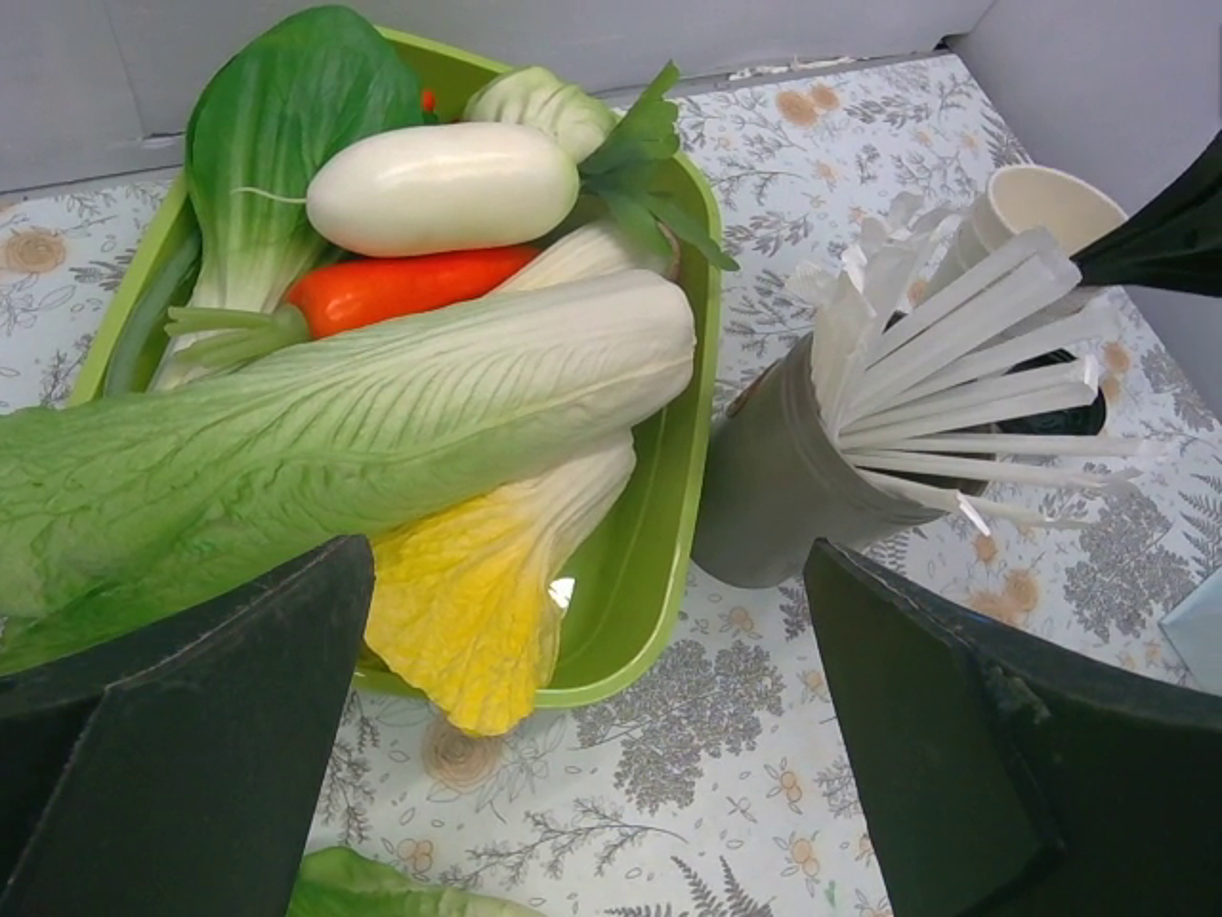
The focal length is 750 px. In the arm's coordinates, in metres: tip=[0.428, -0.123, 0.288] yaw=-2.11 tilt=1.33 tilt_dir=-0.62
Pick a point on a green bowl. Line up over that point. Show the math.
Green bowl: at (631, 568)
Spot straight below the gripper: (468, 672)
Gap right in the image ≈ 0.095 m
Gap up in the image ≈ 0.074 m
Image right, in the arm's axes = (cos(yaw), sin(yaw)) = (cos(-2.11), sin(-2.11)) = (-0.513, -0.858)
Image up, in the arm's axes = (-sin(yaw), cos(yaw)) = (0.858, -0.513)
Move = gap right × image right + gap up × image up = 0.095 × (-0.513, -0.858) + 0.074 × (0.858, -0.513) = (0.015, -0.119) m
Target = tip + move = (0.428, -0.123) + (0.015, -0.119) = (0.443, -0.242) m
Distance to move = √(0.015² + (-0.119)²) = 0.120 m
Already lined up (within 0.02 m)? 0.120 ≥ 0.02, so no
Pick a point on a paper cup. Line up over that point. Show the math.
Paper cup: at (1024, 199)
Spot straight below the gripper: (468, 672)
Gap right in the image ≈ 0.304 m
Gap up in the image ≈ 0.289 m
Image right, in the arm's axes = (cos(yaw), sin(yaw)) = (cos(-2.11), sin(-2.11)) = (-0.513, -0.858)
Image up, in the arm's axes = (-sin(yaw), cos(yaw)) = (0.858, -0.513)
Move = gap right × image right + gap up × image up = 0.304 × (-0.513, -0.858) + 0.289 × (0.858, -0.513) = (0.092, -0.409) m
Target = tip + move = (0.428, -0.123) + (0.092, -0.409) = (0.520, -0.532) m
Distance to move = √(0.092² + (-0.409)²) = 0.419 m
Already lined up (within 0.02 m)? 0.419 ≥ 0.02, so no
